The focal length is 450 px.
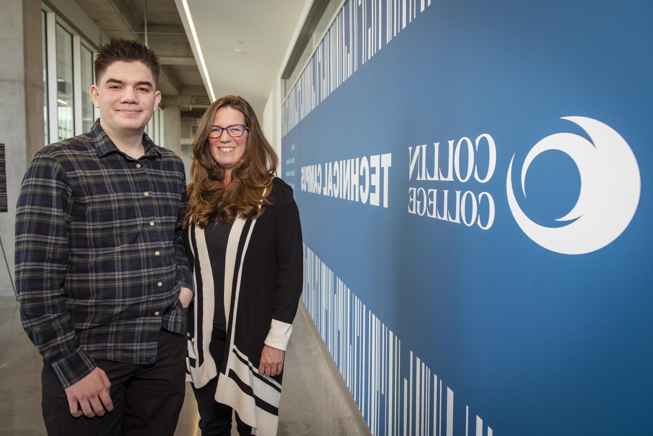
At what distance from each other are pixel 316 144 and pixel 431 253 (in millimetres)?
2613

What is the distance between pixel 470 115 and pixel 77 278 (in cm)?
119

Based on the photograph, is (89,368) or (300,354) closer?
(89,368)

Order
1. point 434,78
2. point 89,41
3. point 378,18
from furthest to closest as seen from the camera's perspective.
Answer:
point 89,41 > point 378,18 > point 434,78

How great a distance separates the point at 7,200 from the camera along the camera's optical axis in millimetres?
5820

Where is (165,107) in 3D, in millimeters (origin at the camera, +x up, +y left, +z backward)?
(5483, 7981, -22109)

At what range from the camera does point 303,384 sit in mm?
3170

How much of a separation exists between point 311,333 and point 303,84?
2.59 m

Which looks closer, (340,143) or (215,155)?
(215,155)

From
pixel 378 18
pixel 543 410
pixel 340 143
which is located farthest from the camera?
pixel 340 143

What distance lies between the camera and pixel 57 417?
1210 mm

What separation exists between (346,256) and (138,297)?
1.70 meters

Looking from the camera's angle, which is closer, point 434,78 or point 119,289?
point 119,289

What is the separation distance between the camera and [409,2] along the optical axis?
1759 millimetres

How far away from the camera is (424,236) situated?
1597 mm

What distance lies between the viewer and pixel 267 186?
1.62m

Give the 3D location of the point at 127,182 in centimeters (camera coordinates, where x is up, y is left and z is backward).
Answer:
(11, 60, -134)

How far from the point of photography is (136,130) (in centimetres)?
136

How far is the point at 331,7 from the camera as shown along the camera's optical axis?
3.65 meters

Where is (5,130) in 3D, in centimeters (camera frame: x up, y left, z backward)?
(111, 410, -570)

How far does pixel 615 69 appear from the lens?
31.3 inches

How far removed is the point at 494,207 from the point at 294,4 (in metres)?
4.29

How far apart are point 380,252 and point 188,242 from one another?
920 mm
